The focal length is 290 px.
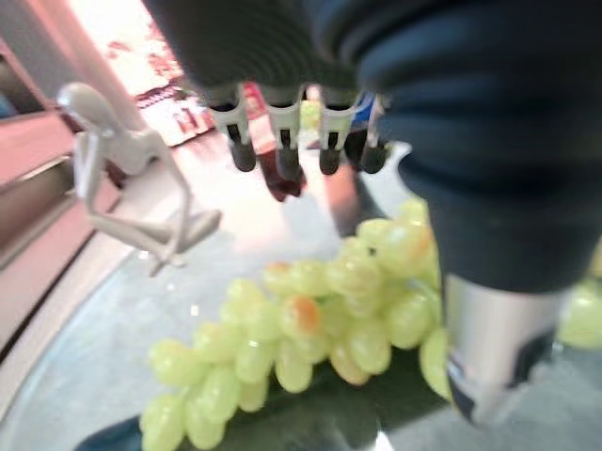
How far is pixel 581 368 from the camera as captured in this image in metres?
0.129

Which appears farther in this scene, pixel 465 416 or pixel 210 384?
pixel 210 384

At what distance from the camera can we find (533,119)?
0.137 ft

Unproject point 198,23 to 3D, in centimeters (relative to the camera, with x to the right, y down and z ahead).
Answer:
(-2.3, -4.7, 6.2)

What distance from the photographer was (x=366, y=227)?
0.156 metres

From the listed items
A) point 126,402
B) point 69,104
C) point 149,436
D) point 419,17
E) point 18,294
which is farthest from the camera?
point 18,294

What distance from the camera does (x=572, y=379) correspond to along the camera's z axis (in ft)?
0.419

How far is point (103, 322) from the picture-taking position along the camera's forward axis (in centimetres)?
31.7

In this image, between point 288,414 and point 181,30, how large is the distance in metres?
0.177

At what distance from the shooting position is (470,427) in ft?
0.426

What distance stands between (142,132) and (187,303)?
22.0cm

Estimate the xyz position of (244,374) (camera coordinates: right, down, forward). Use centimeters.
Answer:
(-3.5, 7.2, 16.2)

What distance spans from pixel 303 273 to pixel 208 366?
0.085m

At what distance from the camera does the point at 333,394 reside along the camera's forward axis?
0.165 metres

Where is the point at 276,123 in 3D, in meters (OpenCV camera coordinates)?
(-0.014, -0.052, 0.126)

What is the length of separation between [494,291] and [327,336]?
105 mm

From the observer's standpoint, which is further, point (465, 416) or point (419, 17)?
point (465, 416)

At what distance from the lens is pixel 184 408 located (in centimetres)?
16.9

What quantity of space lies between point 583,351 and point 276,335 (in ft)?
0.486

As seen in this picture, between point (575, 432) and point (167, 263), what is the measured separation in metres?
0.373

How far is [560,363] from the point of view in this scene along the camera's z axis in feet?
0.444

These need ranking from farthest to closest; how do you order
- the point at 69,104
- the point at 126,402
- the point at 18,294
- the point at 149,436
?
the point at 18,294 > the point at 69,104 > the point at 126,402 > the point at 149,436

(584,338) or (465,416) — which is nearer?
(465,416)
